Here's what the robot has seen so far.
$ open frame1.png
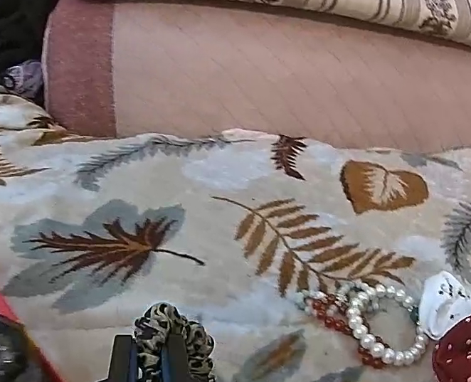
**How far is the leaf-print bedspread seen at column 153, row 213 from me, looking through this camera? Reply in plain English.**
The z-distance from the camera to the leaf-print bedspread seen at column 153, row 213 is 38.6 centimeters.

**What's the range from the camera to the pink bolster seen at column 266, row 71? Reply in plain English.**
The depth of the pink bolster seen at column 266, row 71 is 58.8 centimeters.

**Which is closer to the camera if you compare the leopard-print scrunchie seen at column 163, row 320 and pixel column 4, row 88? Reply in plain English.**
Of the leopard-print scrunchie seen at column 163, row 320 and pixel column 4, row 88, the shallower in depth is the leopard-print scrunchie seen at column 163, row 320.

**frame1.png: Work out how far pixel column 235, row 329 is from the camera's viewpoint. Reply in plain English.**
Pixel column 235, row 329 sits 27.8 centimeters from the camera.

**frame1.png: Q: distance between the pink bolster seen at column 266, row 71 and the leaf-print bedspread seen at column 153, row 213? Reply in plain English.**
Between the pink bolster seen at column 266, row 71 and the leaf-print bedspread seen at column 153, row 213, the distance is 29.9 centimeters.

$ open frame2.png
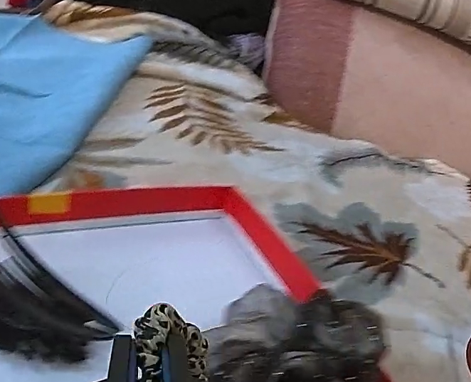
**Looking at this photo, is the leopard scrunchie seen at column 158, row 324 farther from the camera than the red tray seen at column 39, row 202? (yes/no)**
No.

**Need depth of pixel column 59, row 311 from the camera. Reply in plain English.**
The z-distance from the camera to pixel column 59, row 311 is 18.3 centimeters.

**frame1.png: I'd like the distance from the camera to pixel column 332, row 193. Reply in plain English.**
Pixel column 332, row 193 lies at roughly 46.3 centimeters from the camera.

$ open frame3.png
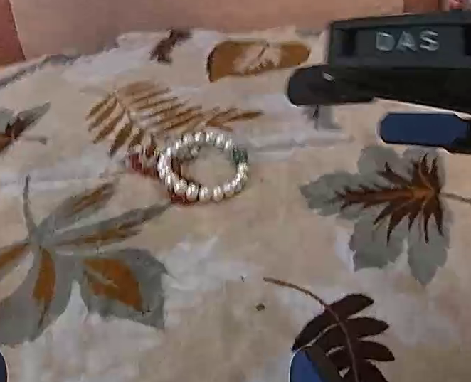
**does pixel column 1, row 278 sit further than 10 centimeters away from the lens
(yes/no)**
Yes.

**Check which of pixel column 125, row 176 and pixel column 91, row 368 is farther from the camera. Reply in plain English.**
Measured from the camera, the farther of pixel column 125, row 176 and pixel column 91, row 368 is pixel column 125, row 176.

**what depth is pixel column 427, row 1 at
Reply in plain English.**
Pixel column 427, row 1 lies at roughly 68.4 centimeters from the camera.

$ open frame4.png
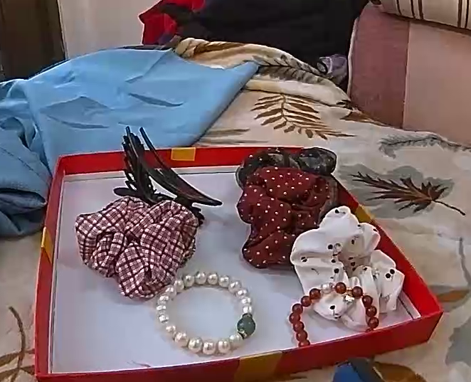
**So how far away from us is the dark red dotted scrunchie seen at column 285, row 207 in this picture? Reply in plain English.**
The distance between the lens and the dark red dotted scrunchie seen at column 285, row 207 is 33.8 centimeters.

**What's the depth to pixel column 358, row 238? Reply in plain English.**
Looking through the camera, pixel column 358, row 238 is about 30.1 centimeters away.

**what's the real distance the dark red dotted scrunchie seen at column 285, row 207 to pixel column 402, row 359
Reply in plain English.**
Measured in 3D, the distance from the dark red dotted scrunchie seen at column 285, row 207 to pixel column 402, row 359 is 14.4 centimeters.

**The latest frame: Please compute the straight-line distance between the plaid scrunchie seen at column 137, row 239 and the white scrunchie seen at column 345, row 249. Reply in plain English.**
The actual distance between the plaid scrunchie seen at column 137, row 239 and the white scrunchie seen at column 345, row 249 is close to 14.7 centimeters.

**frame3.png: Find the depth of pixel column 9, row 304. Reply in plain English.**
In camera coordinates, pixel column 9, row 304 has a depth of 23.4 centimeters.

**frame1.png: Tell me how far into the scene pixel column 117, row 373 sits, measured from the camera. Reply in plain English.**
The camera depth at pixel column 117, row 373 is 9.4 centimeters.

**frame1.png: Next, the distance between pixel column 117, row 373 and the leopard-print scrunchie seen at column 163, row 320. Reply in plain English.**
The segment joining pixel column 117, row 373 and the leopard-print scrunchie seen at column 163, row 320 has a length of 2.7 centimeters.

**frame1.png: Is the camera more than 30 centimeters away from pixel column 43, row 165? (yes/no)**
Yes.

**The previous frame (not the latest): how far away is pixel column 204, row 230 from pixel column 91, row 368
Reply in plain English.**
Taking depth into account, pixel column 91, row 368 and pixel column 204, row 230 are 12.2 centimeters apart.

